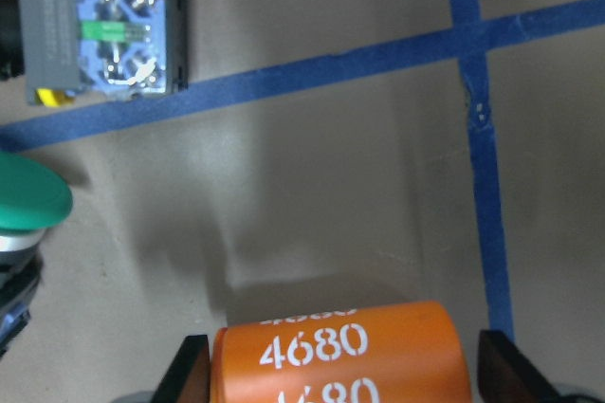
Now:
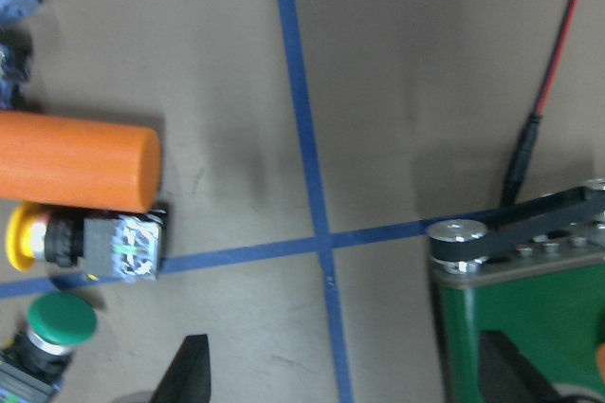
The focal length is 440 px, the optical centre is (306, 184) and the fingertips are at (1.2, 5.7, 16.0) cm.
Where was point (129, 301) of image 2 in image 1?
[129, 168]
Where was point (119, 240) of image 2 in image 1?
[92, 11]
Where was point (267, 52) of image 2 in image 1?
out of view
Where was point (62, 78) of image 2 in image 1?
out of view
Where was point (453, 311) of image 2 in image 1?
out of view
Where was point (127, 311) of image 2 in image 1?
[128, 188]
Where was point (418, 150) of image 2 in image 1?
out of view
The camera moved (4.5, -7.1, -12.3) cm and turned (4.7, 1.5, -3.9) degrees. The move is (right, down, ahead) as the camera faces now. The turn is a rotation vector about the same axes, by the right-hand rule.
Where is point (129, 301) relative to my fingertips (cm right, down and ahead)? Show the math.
In image 1: (129, 168)
Lens distortion: small
Without the rotation = (129, 168) rotated by (-4.7, -1.5, 3.9) degrees = (116, 192)
Disparity in y = 192 - 301 = -109 px
Pixels from centre = 192 - 184 = 8 px
Depth = (focal length × move down - pixels from centre × move ahead) / disparity = (440 × (-7.1) - 8 × (-12.3)) / (-109) = (-3124 - (-98.4)) / (-109) = -3025.6 / (-109) = 27.8 cm
Right of the camera = (x - centre x) × depth / focal length = (129 - 306) × 27.8 / 440 = -11.2 cm
Down from the camera = (y - centre y) × depth / focal length = (301 - 184) × 27.8 / 440 = 7.4 cm
From the fingertips = (right, down, depth) - fingertips = (-11.2, 7.4, 27.8) - (1.2, 5.7, 16.0) = (-12.4, 1.7, 11.8) cm
Is that point where the fingertips would close? no
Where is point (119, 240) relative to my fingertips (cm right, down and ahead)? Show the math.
In image 1: (92, 11)
Lens distortion: small
Without the rotation = (92, 11) rotated by (-4.7, -1.5, 3.9) degrees = (95, 35)
Disparity in y = 35 - 240 = -205 px
Pixels from centre = 35 - 184 = -149 px
Depth = (focal length × move down - pixels from centre × move ahead) / disparity = (440 × (-7.1) - (-149) × (-12.3)) / (-205) = (-3124 - 1832.7) / (-205) = -4956.7 / (-205) = 24.2 cm
Right of the camera = (x - centre x) × depth / focal length = (119 - 306) × 24.2 / 440 = -10.3 cm
Down from the camera = (y - centre y) × depth / focal length = (240 - 184) × 24.2 / 440 = 3.1 cm
From the fingertips = (right, down, depth) - fingertips = (-10.3, 3.1, 24.2) - (1.2, 5.7, 16.0) = (-11.5, -2.6, 8.2) cm
Is that point where the fingertips would close? no
